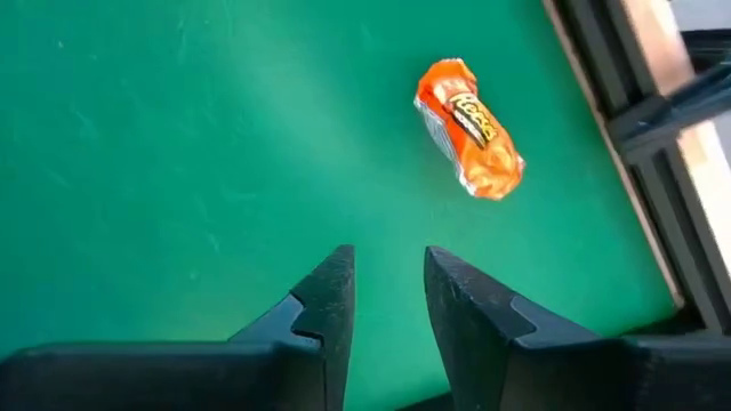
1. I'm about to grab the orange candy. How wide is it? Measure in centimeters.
2.9 centimeters
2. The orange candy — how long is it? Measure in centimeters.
7.6 centimeters
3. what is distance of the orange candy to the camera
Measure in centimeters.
18.2 centimeters
